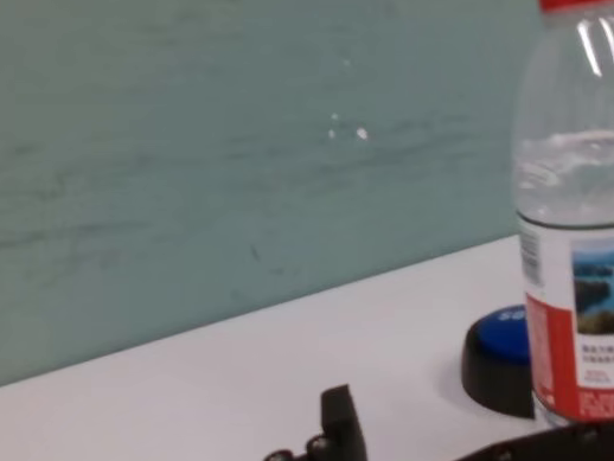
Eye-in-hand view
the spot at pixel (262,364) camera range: 48.5 cm
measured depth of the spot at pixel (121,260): 53.2 cm
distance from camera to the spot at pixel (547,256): 28.4 cm
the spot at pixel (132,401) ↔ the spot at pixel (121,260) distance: 11.3 cm
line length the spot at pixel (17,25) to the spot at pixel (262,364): 27.3 cm
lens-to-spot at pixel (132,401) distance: 46.6 cm
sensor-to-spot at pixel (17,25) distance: 47.2 cm
